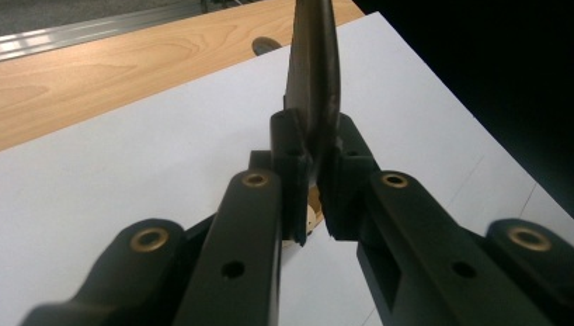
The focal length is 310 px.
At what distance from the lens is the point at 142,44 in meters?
0.35

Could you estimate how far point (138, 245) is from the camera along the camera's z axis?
6.1cm

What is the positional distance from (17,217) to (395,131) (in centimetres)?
40.6

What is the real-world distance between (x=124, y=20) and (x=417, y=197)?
137.8cm

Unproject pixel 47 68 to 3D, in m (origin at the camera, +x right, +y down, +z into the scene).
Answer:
(-0.235, -0.093, 0.296)

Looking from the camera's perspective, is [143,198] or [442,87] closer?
[143,198]

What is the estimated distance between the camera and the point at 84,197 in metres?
0.24

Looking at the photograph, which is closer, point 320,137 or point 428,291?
point 428,291

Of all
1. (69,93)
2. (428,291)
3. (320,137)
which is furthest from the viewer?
(69,93)

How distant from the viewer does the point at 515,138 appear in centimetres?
65.2

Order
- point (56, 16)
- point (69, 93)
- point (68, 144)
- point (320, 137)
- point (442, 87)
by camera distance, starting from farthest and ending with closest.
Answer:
point (56, 16) → point (442, 87) → point (69, 93) → point (68, 144) → point (320, 137)

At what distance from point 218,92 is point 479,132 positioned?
42.3 centimetres

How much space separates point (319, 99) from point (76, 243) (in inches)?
9.16

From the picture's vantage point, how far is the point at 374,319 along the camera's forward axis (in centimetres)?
28.8

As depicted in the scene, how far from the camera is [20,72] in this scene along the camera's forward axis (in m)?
0.28

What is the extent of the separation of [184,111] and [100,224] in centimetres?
13.0

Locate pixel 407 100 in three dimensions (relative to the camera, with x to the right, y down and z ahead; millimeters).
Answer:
(182, -94, 459)

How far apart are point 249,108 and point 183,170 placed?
0.10 meters

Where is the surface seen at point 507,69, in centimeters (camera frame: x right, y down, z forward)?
(42.8, -18.2, 58.7)

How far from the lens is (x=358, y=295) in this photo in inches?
11.51

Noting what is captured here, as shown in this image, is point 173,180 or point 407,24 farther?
point 407,24

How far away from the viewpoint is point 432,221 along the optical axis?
2.57 inches

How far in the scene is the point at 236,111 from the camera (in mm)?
332
